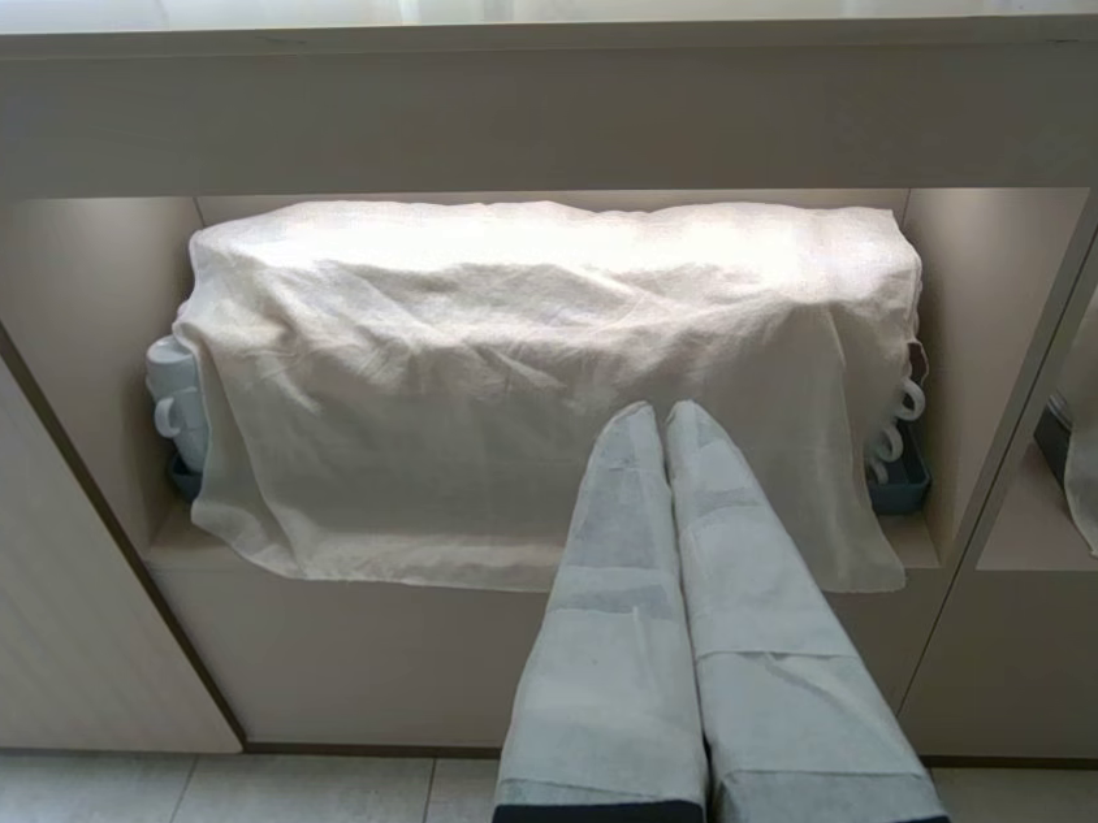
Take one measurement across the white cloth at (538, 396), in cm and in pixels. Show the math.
Real size ≈ 67.4 cm
Edge pixels: (204, 395), (897, 399)
Apparent size = √((897 − 204)² + (399 − 395)²) = 693 px
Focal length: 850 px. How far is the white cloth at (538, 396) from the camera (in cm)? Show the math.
Depth = focal length × real size / apparent size = 850 × 67.4 / 693 = 82.7 cm
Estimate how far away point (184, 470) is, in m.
0.91
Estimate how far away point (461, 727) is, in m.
1.07
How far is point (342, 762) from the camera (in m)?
1.13
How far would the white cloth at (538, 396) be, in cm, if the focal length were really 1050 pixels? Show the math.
Depth = focal length × real size / apparent size = 1050 × 67.4 / 693 = 102.1 cm
